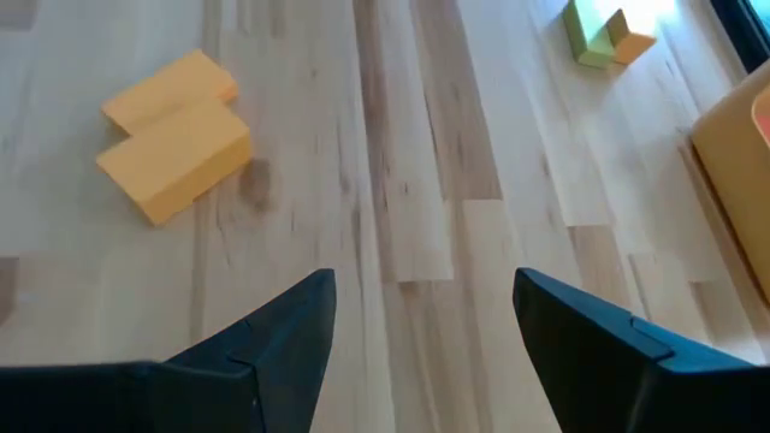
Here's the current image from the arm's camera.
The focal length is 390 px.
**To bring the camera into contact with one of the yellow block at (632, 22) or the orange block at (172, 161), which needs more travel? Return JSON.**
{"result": "the yellow block"}

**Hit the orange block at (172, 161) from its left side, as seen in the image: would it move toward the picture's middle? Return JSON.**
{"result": "yes"}

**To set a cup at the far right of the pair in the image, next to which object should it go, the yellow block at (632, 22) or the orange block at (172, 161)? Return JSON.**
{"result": "the yellow block"}

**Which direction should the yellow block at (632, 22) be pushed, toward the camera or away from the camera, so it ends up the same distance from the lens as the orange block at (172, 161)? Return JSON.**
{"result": "toward the camera"}

